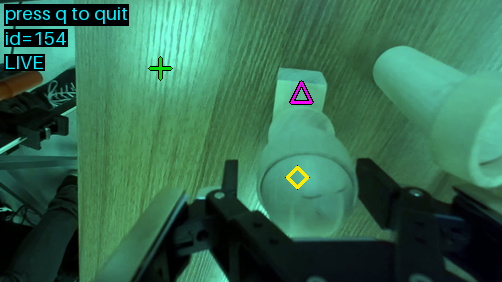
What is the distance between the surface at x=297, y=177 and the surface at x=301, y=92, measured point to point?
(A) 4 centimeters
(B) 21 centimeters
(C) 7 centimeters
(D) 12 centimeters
C
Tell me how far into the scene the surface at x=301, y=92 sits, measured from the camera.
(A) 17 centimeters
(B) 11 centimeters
A
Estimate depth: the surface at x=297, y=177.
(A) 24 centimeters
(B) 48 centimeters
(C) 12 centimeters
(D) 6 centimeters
C
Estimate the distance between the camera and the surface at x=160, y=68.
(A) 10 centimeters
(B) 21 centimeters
B
